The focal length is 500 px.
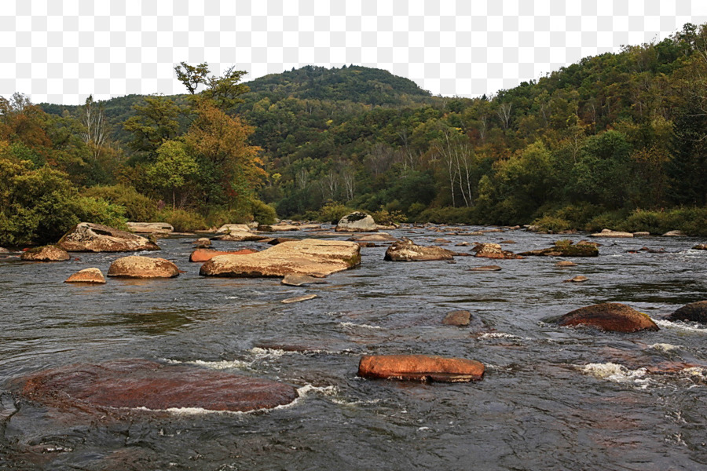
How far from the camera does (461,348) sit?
686 cm

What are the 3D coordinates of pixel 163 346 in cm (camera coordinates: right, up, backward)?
(-265, -154, -698)

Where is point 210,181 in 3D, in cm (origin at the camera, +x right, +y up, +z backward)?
(-1305, 493, -4597)

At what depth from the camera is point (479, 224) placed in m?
60.4

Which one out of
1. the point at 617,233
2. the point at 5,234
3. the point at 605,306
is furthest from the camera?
the point at 617,233

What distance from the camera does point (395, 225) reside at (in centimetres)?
5378

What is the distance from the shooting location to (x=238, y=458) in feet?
12.3

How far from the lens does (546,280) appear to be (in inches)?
530

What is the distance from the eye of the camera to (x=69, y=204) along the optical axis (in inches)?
891

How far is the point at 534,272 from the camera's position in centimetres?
1527

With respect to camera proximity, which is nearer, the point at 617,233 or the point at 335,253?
the point at 335,253

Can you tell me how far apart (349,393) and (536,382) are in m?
2.04

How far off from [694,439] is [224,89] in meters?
56.4

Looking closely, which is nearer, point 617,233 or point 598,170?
point 617,233

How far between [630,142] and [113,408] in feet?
155

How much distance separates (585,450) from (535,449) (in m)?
0.37

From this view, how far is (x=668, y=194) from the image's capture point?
36.5 meters

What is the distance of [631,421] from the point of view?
172 inches

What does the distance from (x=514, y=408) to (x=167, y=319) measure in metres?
6.25

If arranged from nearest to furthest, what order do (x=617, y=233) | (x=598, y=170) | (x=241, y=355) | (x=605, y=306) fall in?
(x=241, y=355) < (x=605, y=306) < (x=617, y=233) < (x=598, y=170)

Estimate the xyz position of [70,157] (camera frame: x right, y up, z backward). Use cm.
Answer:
(-3037, 838, -5384)

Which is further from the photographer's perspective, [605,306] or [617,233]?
[617,233]

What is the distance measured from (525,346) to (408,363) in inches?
84.5
